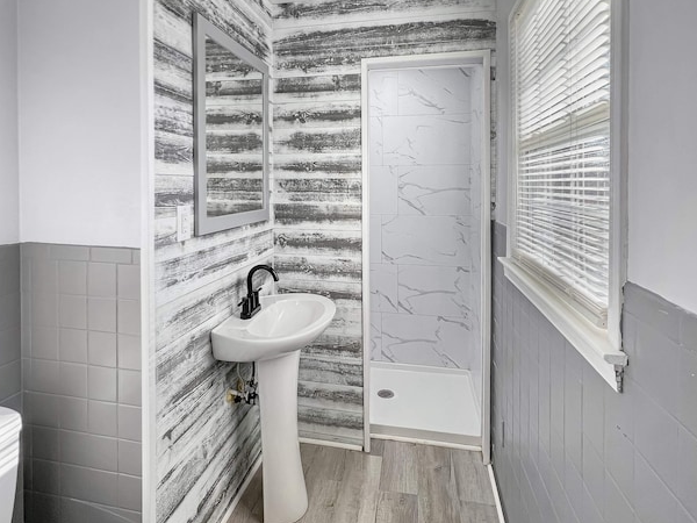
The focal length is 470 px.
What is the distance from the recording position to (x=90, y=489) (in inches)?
62.1

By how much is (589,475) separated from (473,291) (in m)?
2.51

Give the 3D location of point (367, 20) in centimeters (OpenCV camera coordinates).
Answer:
(10, -131, 258)

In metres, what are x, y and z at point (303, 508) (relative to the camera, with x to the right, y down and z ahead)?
(-0.21, 1.14, 2.17)

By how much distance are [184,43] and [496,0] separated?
1614 millimetres

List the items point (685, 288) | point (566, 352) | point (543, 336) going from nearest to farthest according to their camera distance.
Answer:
point (685, 288) < point (566, 352) < point (543, 336)

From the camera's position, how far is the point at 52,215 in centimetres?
158

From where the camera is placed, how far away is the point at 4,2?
1508 millimetres

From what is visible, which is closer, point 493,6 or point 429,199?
point 493,6

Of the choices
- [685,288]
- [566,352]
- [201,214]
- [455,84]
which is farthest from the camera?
[455,84]

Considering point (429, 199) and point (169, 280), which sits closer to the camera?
point (169, 280)

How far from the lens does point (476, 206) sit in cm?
339

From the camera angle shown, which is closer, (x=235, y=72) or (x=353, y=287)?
(x=235, y=72)

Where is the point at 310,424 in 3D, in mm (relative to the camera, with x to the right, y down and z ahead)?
(-226, 974, 2802)

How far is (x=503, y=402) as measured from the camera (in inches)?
88.5

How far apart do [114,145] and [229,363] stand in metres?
1.10

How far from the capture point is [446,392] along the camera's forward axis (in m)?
3.44

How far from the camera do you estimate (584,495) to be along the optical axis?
1.10m

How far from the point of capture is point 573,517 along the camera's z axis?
117 centimetres

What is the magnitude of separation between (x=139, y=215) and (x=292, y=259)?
4.28ft

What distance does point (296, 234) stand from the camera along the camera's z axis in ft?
9.01

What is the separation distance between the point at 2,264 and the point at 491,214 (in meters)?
2.16

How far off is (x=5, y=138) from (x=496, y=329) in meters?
2.22
